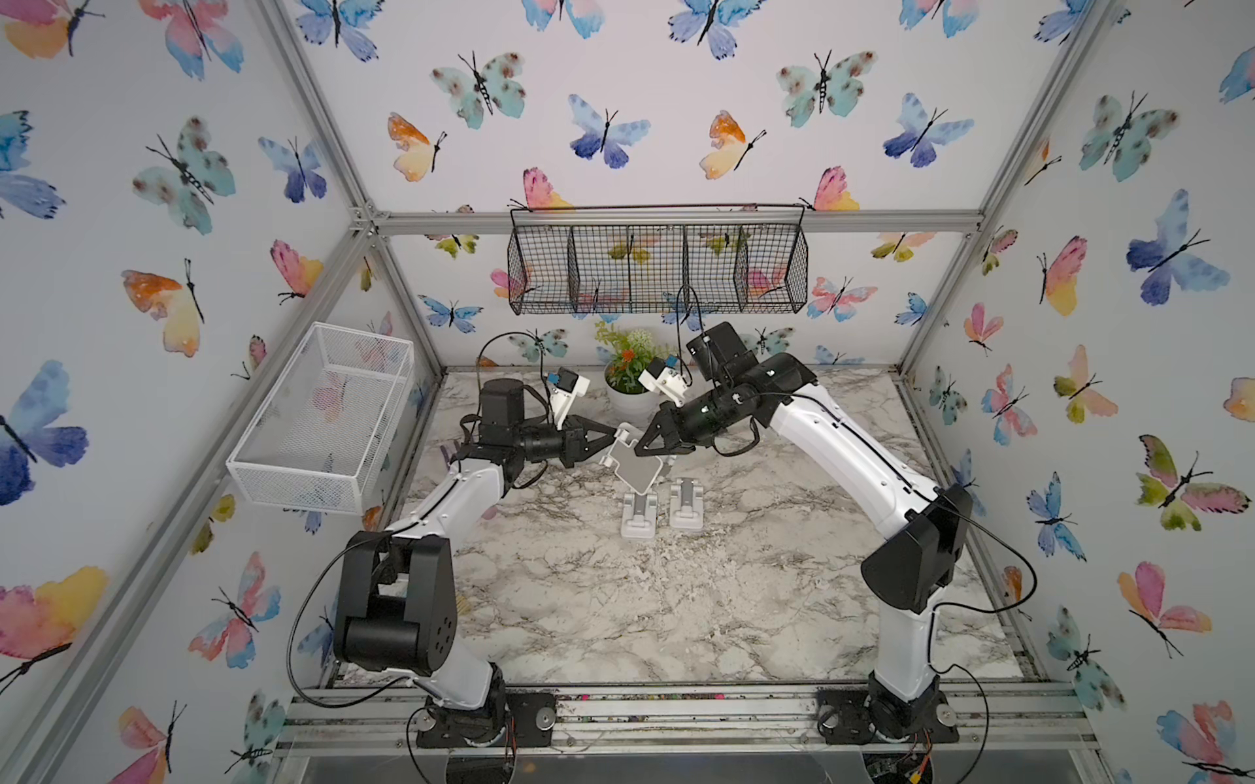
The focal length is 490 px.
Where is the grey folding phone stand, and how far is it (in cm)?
(687, 498), 98.0 cm
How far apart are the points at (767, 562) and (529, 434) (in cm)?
50.4
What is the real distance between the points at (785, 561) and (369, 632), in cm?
69.9
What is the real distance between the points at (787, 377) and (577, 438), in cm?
33.0
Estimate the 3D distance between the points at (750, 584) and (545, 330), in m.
0.734
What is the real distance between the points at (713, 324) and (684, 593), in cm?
62.4
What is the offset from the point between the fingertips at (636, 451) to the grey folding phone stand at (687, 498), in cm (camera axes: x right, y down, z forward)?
9.5, 10.9, 22.8
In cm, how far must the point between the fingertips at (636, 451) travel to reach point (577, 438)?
9.3
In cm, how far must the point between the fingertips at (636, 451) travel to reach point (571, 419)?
12.0
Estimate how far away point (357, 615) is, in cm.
45.4
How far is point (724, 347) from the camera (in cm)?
63.0
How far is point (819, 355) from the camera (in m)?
1.252
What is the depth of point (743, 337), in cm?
121.2
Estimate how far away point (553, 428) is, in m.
0.760
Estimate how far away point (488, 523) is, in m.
0.969
